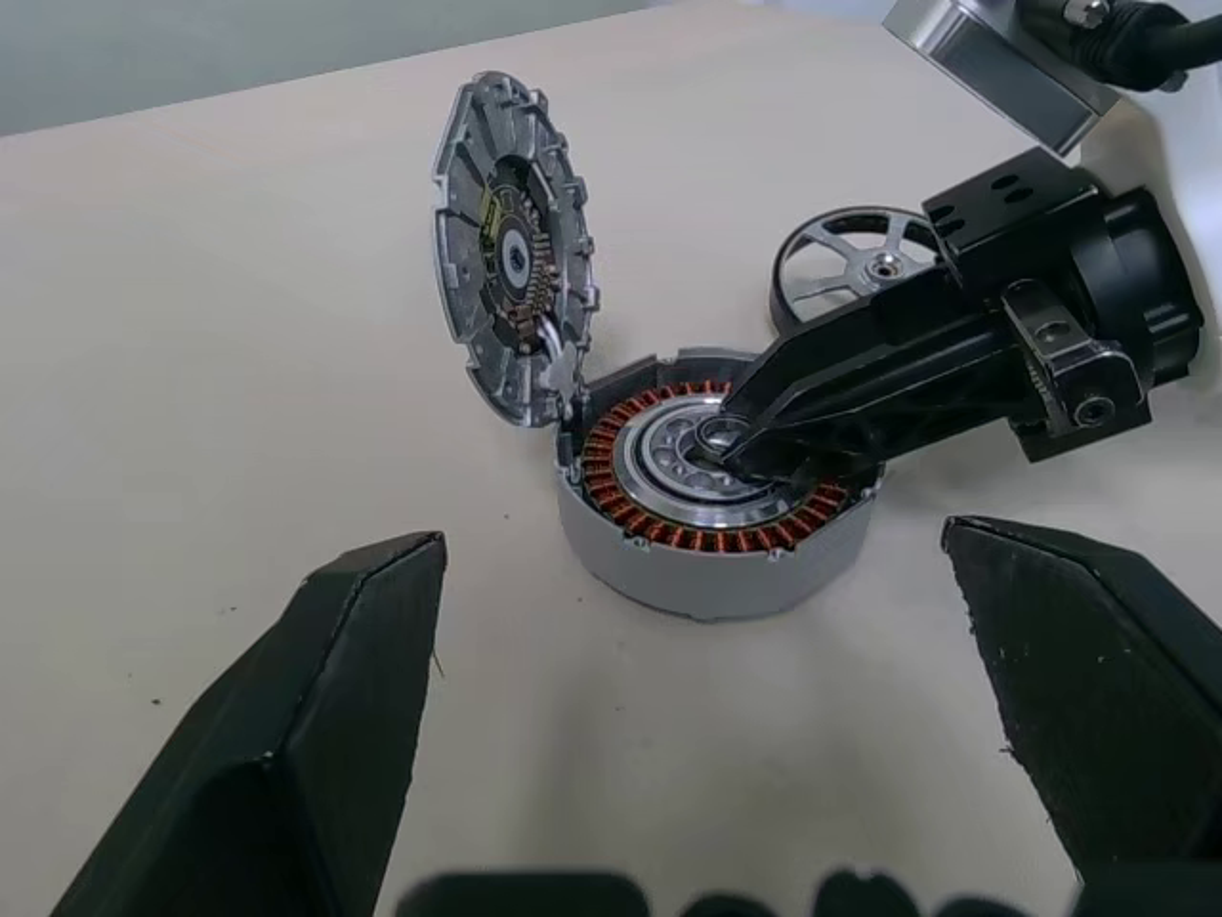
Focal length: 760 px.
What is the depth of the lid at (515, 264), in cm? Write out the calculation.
True size ≈ 7.0 cm
Edges: (495, 74), (533, 425)
Size in pixels = sqrt((533 - 495)^2 + (425 - 74)^2) = 353 px
Depth = focal length * true size / size in pixels = 760 * 7.0 / 353 = 15.1 cm
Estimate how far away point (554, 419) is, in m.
0.17
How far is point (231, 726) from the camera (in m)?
0.06
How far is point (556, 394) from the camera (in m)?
0.17
